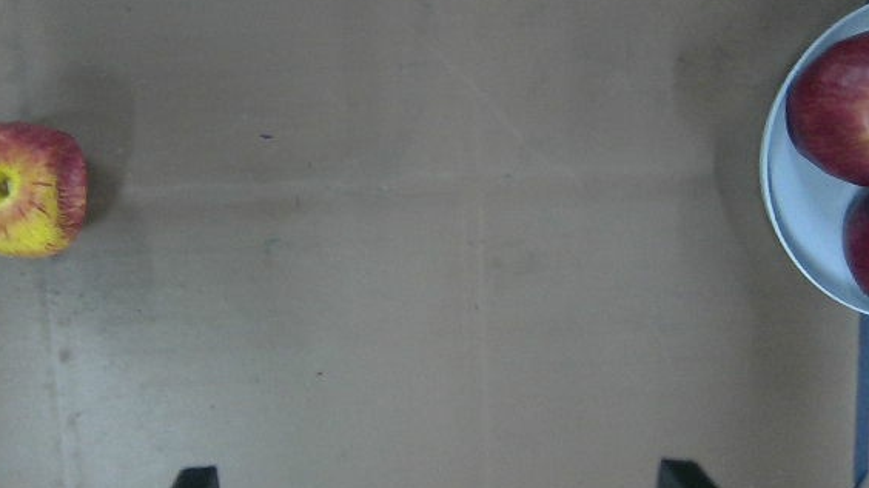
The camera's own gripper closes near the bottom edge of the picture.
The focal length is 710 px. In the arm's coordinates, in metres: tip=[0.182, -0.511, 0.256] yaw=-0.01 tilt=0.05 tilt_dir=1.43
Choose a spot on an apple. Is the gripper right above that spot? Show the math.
Apple: pixel (13, 177)
Spot straight below the gripper: (400, 302)
Offset right in the picture: about -0.192 m
Offset up in the picture: about 0.075 m
Picture right, in the arm's axes = (cos(yaw), sin(yaw)) = (cos(-0.01), sin(-0.01)) = (1.000, -0.010)
Picture up, in the arm's axes = (-sin(yaw), cos(yaw)) = (0.010, 1.000)
Move = offset right * picture right + offset up * picture up = -0.192 * (1.000, -0.010) + 0.075 * (0.010, 1.000) = (-0.191, 0.077) m
Goal = tip + move = (0.182, -0.511) + (-0.191, 0.077) = (-0.009, -0.434) m
Length of the move = sqrt((-0.191)^2 + 0.077^2) = 0.206 m
Lined up (within 0.02 m)? 0.206 >= 0.02, so no
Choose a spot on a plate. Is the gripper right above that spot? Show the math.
Plate: pixel (806, 200)
Spot straight below the gripper: (400, 302)
Offset right in the picture: about 0.236 m
Offset up in the picture: about 0.056 m
Picture right, in the arm's axes = (cos(yaw), sin(yaw)) = (cos(-0.01), sin(-0.01)) = (1.000, -0.010)
Picture up, in the arm's axes = (-sin(yaw), cos(yaw)) = (0.010, 1.000)
Move = offset right * picture right + offset up * picture up = 0.236 * (1.000, -0.010) + 0.056 * (0.010, 1.000) = (0.237, 0.054) m
Goal = tip + move = (0.182, -0.511) + (0.237, 0.054) = (0.419, -0.457) m
Length of the move = sqrt(0.237^2 + 0.054^2) = 0.243 m
Lined up (within 0.02 m)? 0.243 >= 0.02, so no
